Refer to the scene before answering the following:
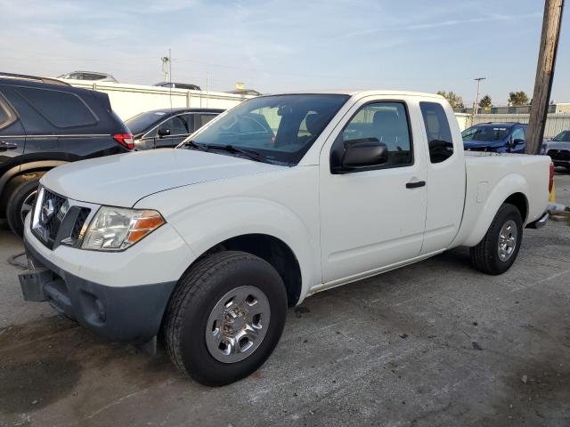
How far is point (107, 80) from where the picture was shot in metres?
20.9

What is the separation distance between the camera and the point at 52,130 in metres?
5.36

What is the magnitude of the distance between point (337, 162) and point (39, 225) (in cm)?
198

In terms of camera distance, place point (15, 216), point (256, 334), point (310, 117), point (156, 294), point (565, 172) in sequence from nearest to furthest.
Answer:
point (156, 294)
point (256, 334)
point (310, 117)
point (15, 216)
point (565, 172)

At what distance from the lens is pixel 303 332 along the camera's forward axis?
359cm

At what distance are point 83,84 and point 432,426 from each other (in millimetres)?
16446

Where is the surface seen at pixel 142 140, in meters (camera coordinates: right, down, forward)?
(-2.61, -1.35, 8.80)

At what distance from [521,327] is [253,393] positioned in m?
2.30

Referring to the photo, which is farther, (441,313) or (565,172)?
(565,172)

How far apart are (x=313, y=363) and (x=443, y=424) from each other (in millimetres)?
895

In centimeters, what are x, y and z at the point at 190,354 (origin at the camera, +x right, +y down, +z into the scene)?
(-51, 76, 259)

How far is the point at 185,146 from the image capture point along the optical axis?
153 inches

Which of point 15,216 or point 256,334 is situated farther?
point 15,216

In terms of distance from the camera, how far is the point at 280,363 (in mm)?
3154

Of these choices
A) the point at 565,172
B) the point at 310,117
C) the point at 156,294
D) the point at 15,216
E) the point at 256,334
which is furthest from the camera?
the point at 565,172

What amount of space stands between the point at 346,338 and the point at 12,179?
3.99 m

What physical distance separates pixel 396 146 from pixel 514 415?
2.02 meters

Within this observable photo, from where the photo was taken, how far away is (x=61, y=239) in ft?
8.70

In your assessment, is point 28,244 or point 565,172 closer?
point 28,244

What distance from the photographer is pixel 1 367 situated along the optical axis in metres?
2.98

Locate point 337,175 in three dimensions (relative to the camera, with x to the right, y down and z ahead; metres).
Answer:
(0.35, -0.25, 3.22)

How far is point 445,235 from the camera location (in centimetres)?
421

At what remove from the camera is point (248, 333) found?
9.44 feet
